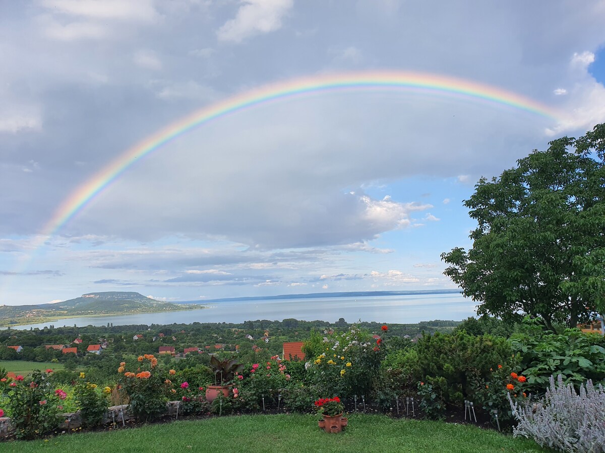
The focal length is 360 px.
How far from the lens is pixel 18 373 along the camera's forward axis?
554 cm

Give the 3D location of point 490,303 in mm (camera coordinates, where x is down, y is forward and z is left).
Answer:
(1972, 9328, -4817)

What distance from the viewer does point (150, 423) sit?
18.0 feet

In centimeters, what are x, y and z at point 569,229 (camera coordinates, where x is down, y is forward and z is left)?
(6, 809, -594)

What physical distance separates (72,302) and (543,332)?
212ft

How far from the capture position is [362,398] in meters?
5.73

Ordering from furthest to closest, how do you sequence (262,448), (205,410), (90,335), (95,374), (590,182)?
(90,335)
(590,182)
(95,374)
(205,410)
(262,448)

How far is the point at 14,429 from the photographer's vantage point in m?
5.00

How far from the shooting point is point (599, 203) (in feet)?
26.8

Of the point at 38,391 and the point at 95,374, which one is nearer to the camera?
the point at 38,391

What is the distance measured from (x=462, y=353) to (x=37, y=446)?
561 centimetres

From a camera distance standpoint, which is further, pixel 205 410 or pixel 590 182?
pixel 590 182

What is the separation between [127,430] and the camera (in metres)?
5.11

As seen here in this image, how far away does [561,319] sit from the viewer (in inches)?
349

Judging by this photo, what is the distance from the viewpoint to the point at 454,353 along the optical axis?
5.03 m

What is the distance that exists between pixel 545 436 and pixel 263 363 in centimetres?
473

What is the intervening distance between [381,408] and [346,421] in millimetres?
1043

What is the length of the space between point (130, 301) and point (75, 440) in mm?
64503

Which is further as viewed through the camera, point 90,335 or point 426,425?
point 90,335

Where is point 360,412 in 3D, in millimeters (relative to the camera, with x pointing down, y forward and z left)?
(2860, 5582, -894)

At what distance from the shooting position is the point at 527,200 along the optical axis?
9164mm

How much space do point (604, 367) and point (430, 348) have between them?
6.57 ft

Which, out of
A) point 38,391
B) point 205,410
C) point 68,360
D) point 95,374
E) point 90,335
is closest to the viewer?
point 38,391
